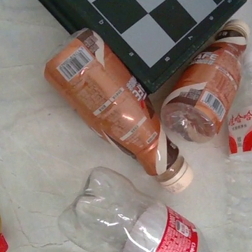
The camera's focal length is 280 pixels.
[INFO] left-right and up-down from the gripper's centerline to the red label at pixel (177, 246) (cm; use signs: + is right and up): 3.1, -10.6
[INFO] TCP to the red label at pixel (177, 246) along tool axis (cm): 6.8
